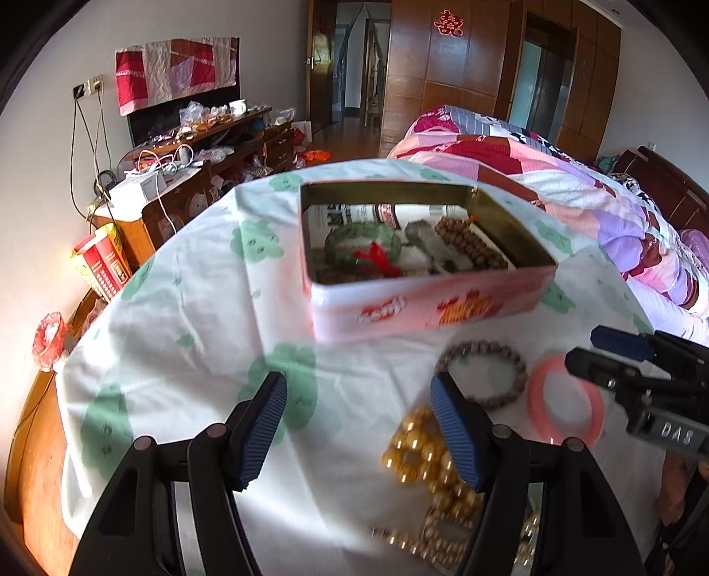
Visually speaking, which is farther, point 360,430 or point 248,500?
point 360,430

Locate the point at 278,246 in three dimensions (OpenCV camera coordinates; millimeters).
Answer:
(-69, -52, 229)

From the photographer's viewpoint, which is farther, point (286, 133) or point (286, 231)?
point (286, 133)

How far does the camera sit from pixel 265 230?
24.2cm

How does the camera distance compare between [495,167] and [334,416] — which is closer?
[334,416]

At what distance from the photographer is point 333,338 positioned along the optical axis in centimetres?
16.7

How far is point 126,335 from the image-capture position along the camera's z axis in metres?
0.142

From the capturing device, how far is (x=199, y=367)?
0.140m

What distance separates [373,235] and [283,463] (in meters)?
0.198

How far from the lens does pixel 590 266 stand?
246 millimetres

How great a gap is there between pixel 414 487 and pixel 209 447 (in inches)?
3.95

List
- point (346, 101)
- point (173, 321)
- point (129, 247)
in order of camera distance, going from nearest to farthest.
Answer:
point (173, 321), point (129, 247), point (346, 101)

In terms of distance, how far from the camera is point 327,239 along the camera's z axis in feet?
0.720

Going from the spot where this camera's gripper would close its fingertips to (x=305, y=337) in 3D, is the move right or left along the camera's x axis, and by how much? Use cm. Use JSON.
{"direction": "left", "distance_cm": 3.3}

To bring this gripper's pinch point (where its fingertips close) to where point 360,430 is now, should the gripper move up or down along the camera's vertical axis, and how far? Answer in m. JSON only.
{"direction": "down", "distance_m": 0.031}

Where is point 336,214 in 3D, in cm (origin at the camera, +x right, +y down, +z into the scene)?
(-2.1, -9.0, 26.1)

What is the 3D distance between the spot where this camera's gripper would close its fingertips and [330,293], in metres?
0.044

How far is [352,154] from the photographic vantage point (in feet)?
7.396

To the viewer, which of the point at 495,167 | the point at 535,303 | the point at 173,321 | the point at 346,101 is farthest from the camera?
the point at 346,101

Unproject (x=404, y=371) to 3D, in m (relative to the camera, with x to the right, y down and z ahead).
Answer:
(0.028, 0.040, 0.159)

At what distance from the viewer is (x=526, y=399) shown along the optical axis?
14.6 centimetres

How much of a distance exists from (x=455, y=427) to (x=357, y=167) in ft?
1.195

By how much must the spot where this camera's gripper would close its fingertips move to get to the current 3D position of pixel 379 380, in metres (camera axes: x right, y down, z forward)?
(0.013, 0.009, 0.024)

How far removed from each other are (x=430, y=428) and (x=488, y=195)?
23.9cm

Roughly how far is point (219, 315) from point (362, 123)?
4.267 m

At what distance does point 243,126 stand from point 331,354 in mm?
1731

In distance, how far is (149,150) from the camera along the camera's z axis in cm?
79.6
